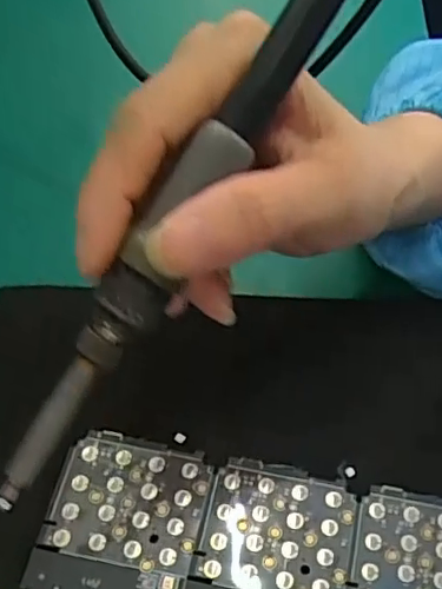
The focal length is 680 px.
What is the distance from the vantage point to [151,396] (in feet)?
0.895

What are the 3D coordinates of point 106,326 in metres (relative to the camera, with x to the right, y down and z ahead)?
(-0.031, 0.010, 0.190)

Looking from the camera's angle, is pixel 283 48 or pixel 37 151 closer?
pixel 283 48

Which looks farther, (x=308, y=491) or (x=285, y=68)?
(x=308, y=491)

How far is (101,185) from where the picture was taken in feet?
0.614

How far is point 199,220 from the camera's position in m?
0.178

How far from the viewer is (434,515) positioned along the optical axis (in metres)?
0.241

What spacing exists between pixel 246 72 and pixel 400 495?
0.158 m

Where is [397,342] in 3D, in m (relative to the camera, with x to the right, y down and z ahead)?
(0.076, 0.021, 0.283)

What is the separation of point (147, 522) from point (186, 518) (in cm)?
1.4

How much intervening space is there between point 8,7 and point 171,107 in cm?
30.8

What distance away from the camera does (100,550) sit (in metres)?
0.236

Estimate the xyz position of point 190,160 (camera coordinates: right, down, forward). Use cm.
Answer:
(-0.8, -3.6, 19.1)

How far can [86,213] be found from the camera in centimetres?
18.7

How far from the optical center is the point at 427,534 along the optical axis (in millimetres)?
237

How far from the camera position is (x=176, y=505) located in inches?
9.66

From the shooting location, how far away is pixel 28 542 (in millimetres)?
239

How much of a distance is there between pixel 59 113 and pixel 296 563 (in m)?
0.276

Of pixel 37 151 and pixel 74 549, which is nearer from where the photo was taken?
pixel 74 549

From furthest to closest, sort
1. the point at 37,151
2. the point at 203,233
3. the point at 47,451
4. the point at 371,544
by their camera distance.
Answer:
the point at 37,151 > the point at 371,544 > the point at 47,451 > the point at 203,233

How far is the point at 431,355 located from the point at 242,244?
13.8 centimetres

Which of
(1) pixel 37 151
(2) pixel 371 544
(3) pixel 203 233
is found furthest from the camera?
(1) pixel 37 151

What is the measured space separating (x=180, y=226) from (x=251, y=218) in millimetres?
18
